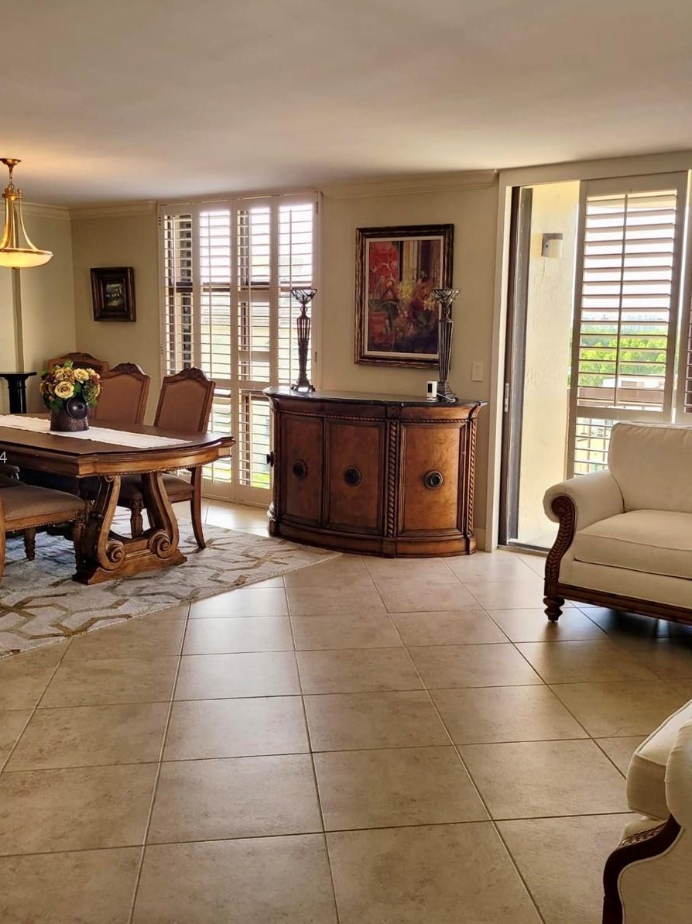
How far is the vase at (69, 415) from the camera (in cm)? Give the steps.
Endpoints: (50, 414), (89, 414)
Actual size: about 22.2 cm
Apparent size = 89 - 50 = 39 px
Focal length: about 850 px
Depth = focal length * actual size / apparent size = 850 * 22.2 / 39 = 483.8 cm
